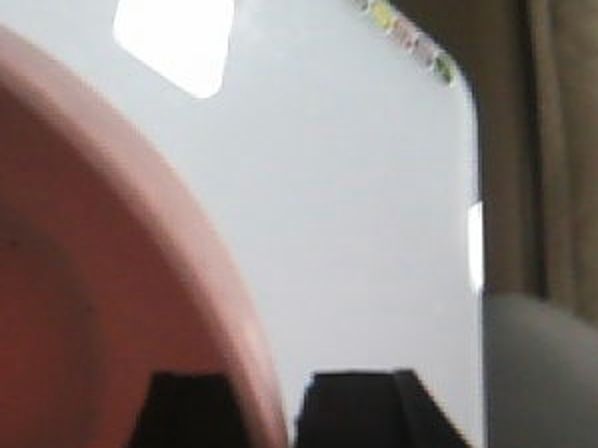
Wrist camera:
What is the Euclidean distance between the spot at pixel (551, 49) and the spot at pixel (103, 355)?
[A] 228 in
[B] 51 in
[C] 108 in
B
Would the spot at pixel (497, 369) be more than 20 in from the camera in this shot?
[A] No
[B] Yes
B
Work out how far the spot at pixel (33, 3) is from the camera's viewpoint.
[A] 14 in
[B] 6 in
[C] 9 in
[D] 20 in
D
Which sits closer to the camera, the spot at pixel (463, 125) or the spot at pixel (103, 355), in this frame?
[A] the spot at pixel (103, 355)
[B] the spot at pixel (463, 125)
A
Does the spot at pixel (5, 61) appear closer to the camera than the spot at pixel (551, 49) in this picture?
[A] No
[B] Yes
B
